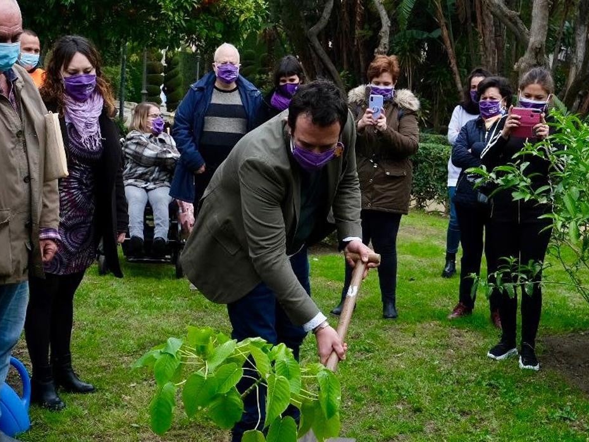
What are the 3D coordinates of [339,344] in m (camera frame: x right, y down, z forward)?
(0.18, 0.48, 3.48)

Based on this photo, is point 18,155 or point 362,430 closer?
point 18,155

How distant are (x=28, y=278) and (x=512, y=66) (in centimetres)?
1558

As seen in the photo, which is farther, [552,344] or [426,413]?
[552,344]

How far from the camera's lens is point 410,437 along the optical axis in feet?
15.6

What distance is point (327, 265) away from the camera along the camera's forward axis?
884cm

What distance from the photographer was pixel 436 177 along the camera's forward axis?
1385 centimetres

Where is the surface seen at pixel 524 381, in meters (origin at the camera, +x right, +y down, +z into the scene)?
(1.45, 1.01, 5.63)

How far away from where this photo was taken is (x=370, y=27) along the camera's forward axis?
1945cm

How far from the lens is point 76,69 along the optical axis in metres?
4.64

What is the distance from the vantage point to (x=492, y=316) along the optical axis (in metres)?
6.93

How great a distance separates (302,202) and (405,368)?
2.17 meters

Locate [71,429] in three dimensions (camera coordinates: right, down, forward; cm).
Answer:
(-114, 107, 455)

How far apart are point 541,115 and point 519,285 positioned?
1054 mm

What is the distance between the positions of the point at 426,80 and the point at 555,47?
4.00 metres

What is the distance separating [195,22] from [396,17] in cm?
959

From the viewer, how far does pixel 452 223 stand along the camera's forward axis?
8.42m

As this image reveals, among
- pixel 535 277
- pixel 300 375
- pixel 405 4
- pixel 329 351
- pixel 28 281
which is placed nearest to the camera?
pixel 300 375

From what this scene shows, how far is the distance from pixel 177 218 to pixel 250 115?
1.94 meters

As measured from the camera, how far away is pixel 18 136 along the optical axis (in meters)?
3.75

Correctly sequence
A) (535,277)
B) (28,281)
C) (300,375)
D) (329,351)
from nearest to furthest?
(300,375) < (329,351) < (28,281) < (535,277)

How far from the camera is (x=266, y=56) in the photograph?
25099mm
